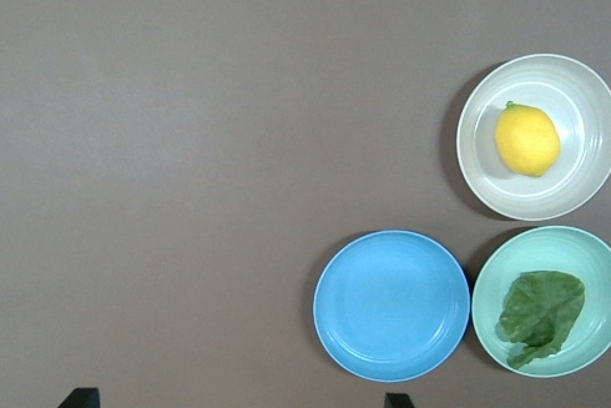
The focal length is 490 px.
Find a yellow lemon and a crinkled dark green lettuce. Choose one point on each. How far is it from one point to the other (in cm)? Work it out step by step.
Yellow lemon: at (526, 139), depth ≈ 54.4 cm
Crinkled dark green lettuce: at (541, 315), depth ≈ 61.8 cm
Difference in the image plane ≈ 22.0 cm
Depth difference = 61.8 - 54.4 = 7.4 cm
Total distance = √(difference in the image plane² + depth difference²) = √(22.0² + 7.4²) = 23.2 cm
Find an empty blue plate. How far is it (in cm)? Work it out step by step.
Position in the image: (392, 305)
Edge pixels: (313, 306), (469, 306)
Size in the image = 469 - 313 = 156 px
Real size ≈ 19.7 cm
Distance = focal length × real size / size in the image = 490 × 19.7 / 156 = 61.9 cm
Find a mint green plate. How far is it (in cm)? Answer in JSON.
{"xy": [610, 302], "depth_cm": 61.4}
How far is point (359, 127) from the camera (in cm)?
60.3
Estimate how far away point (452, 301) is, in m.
0.617
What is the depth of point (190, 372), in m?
0.650
